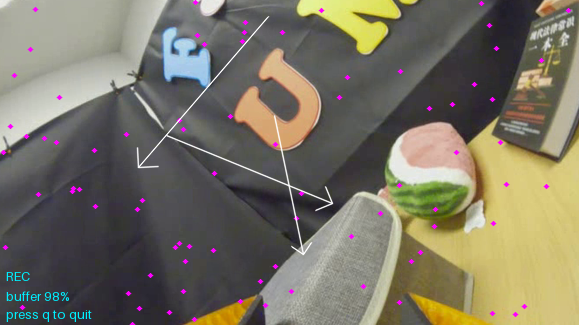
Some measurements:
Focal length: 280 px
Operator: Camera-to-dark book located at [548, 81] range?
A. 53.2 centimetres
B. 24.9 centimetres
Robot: B.
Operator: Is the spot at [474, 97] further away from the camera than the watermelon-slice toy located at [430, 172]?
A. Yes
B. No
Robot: A.
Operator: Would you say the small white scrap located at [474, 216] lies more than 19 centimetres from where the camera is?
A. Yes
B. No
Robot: A.
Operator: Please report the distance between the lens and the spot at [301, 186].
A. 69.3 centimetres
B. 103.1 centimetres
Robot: B.
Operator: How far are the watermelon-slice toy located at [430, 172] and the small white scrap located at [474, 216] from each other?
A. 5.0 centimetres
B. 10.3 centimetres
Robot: B.
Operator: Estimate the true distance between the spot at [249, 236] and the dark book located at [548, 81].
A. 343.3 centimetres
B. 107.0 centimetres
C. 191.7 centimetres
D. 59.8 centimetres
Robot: B.
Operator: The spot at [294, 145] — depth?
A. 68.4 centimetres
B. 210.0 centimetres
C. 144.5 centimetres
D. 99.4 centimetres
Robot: D.
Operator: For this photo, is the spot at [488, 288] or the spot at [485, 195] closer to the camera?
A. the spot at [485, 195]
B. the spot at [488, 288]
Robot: B.
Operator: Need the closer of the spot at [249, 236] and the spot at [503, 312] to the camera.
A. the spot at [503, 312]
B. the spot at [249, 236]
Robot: A.
